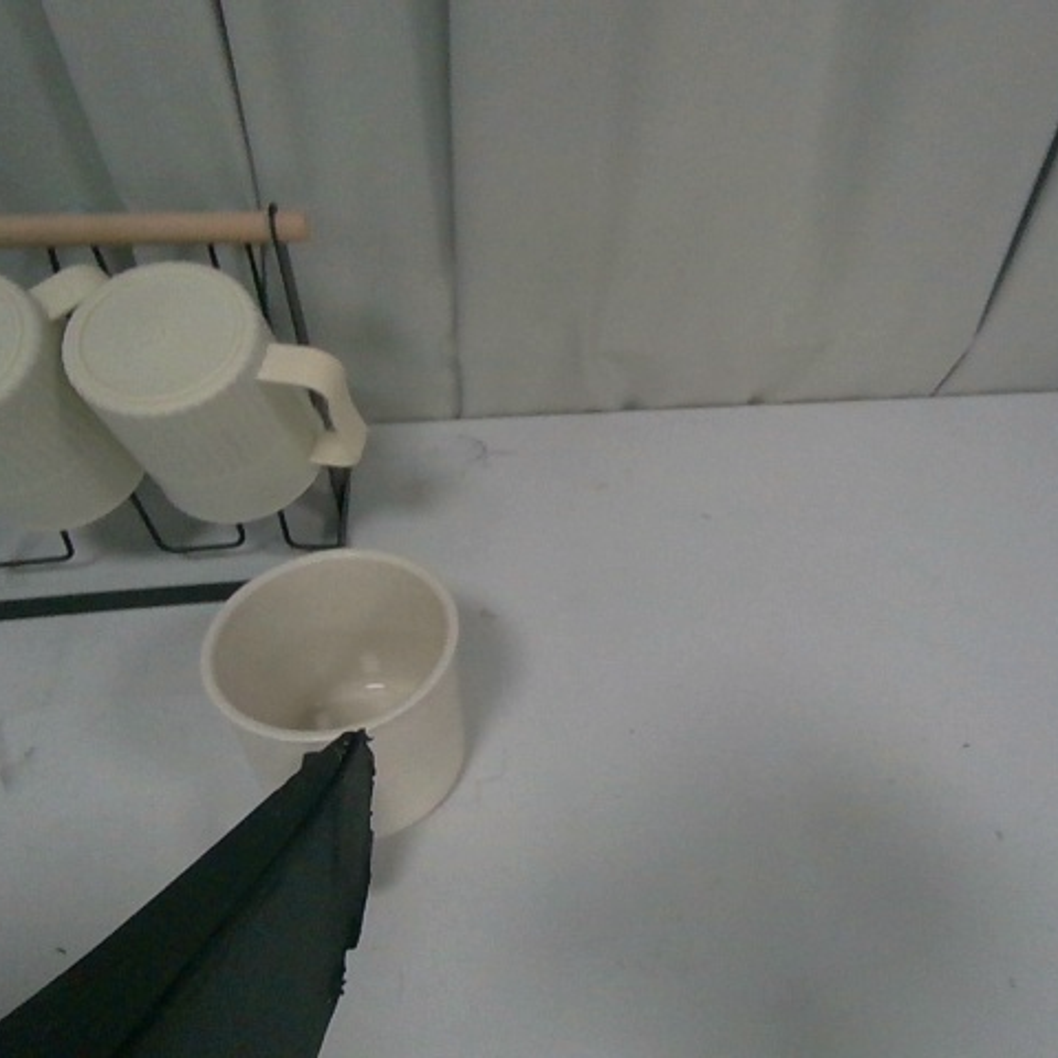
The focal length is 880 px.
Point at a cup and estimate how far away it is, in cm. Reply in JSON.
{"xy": [340, 673], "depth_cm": 41.4}
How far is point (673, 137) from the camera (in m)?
0.450
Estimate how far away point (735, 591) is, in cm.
48.8
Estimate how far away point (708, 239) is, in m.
0.499
